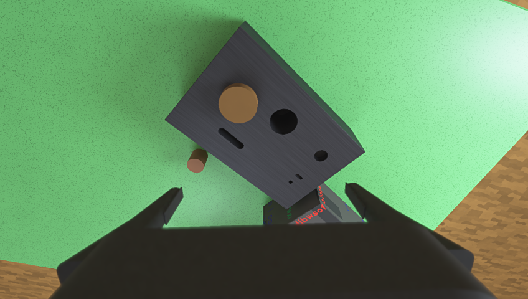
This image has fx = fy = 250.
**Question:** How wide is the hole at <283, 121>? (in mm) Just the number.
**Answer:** 32

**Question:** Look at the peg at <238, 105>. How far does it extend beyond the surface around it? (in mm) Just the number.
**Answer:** 12

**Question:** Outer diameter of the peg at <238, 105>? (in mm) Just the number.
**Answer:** 41

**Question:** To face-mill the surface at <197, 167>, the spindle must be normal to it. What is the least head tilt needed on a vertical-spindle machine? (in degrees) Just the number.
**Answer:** 0

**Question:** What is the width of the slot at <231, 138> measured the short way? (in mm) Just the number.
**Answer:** 9

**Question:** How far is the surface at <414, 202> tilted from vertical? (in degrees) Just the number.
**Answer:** 90

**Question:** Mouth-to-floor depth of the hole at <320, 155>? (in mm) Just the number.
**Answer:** 10

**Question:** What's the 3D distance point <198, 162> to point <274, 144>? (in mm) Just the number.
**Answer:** 124

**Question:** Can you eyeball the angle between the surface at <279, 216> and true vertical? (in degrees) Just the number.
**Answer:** 0

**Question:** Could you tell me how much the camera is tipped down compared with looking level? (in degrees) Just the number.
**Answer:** 59

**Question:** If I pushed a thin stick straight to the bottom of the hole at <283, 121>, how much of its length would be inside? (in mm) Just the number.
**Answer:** 58

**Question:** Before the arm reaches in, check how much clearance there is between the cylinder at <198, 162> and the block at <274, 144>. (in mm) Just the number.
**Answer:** 43

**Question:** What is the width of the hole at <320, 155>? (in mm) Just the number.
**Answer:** 17

